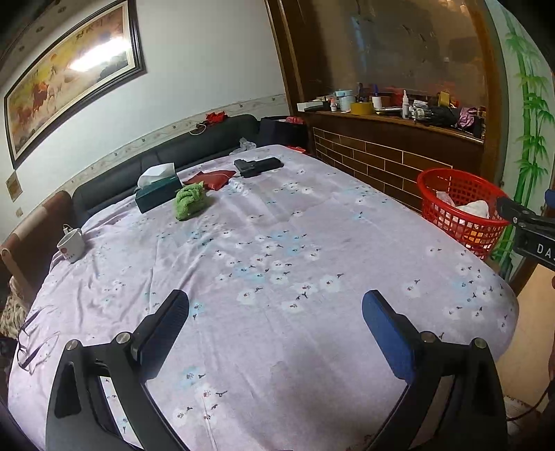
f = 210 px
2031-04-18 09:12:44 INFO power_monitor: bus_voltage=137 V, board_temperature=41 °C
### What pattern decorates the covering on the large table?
The table covering is decorated with a pattern of small flowers.

### I need to know: is the flowered tablecloth near x=278, y=243 nearer the camera than the cluttered wooden counter near x=392, y=115 is? Reply YES or NO.
YES

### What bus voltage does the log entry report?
The log entry reports a bus voltage of 137 V.

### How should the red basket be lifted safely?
The red basket should be grasped firmly by its rim and kept level so that its contents do not spill.

### Can you tell how far the red pouch near x=210, y=180 is from the camera? Tell me briefly.
The red pouch near x=210, y=180 sits about 0.555 m away.

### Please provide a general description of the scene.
The scene shows an indoor room dominated by a large covered table with a few small items near its far end. A dark sofa stands along the wall beneath a framed picture, and a wooden counter holding many small objects is at the back right. A red basket with white contents rests near the right edge of the table.

### What's the distance from my viewpoint to the dark sofa near x=167, y=156? Tell me briefly.
1.395 m from the camera.

### The green cloth near x=189, y=201 is how far from the camera? Tell me briefly.
Somewhere near 0.413 m.

